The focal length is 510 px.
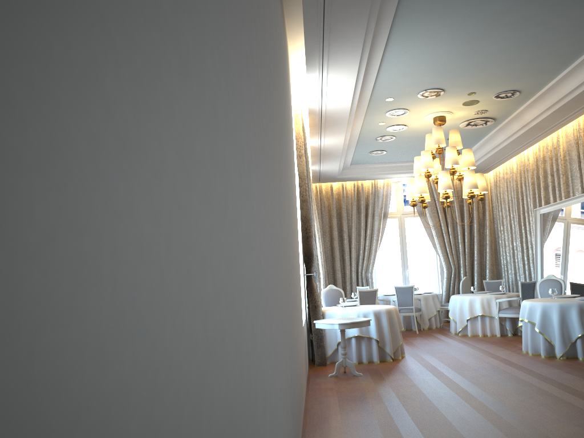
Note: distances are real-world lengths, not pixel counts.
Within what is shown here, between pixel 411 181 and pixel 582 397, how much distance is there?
504cm

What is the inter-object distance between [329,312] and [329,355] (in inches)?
27.1

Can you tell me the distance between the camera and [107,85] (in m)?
0.54

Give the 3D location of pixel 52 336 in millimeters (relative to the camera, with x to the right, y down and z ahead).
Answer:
(-191, 93, 403)

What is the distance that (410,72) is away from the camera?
7455 millimetres

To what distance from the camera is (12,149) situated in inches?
14.3

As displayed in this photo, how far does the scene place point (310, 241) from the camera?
324 inches

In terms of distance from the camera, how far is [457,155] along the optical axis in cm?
899

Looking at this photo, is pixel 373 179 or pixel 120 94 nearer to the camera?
pixel 120 94

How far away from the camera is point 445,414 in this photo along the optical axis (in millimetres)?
4920

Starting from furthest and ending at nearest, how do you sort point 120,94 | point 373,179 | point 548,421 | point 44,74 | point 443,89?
point 373,179
point 443,89
point 548,421
point 120,94
point 44,74

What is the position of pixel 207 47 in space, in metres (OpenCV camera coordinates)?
(-0.19, -0.38, 1.11)

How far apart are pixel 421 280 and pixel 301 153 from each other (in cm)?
1427

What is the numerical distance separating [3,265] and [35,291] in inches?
1.7

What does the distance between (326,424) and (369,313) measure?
344 centimetres

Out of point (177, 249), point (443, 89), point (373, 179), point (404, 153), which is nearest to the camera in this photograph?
point (177, 249)

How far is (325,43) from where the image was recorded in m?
5.85

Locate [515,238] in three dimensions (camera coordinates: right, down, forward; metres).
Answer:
(5.68, 0.50, 12.84)

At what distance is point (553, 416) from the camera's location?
15.4ft

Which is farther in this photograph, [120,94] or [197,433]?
[197,433]

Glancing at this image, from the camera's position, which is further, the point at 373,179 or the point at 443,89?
the point at 373,179

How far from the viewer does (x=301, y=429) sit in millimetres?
4609

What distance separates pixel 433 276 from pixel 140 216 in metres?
21.2
